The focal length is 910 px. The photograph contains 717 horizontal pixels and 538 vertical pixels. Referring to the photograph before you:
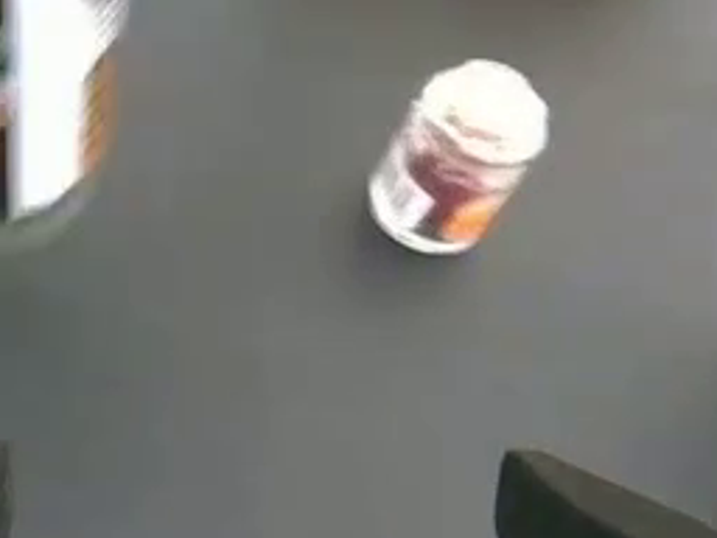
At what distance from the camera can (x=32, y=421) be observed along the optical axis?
24.4 cm

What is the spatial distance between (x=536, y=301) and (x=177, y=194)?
129 mm

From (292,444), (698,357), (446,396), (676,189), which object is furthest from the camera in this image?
(676,189)

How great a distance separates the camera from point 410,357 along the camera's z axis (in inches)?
11.80

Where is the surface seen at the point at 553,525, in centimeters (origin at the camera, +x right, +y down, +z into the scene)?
(1.9, 2.7, 9.7)

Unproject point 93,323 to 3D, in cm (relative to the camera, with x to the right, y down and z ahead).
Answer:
(-8.1, 1.7, 26.7)

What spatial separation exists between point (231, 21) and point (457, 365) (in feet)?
0.53

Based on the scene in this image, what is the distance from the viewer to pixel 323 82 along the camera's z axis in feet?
1.17

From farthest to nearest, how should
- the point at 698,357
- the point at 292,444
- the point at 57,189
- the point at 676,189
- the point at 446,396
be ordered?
the point at 676,189 > the point at 698,357 > the point at 446,396 > the point at 292,444 > the point at 57,189

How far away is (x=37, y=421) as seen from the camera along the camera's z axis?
0.24 metres

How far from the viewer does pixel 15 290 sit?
0.27m

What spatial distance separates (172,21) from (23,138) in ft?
0.60

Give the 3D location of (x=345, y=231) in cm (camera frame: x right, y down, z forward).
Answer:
(-0.6, -1.3, 31.9)

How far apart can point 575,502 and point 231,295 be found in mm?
206

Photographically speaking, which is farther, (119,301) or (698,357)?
(698,357)

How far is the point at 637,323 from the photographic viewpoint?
13.36 inches

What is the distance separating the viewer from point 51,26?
0.17 m

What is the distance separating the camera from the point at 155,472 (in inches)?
9.79

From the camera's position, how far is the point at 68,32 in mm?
169

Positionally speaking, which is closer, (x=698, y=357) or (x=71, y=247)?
(x=71, y=247)

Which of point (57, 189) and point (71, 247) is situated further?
point (71, 247)

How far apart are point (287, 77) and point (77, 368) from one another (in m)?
0.15

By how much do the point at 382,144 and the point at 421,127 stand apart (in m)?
0.05
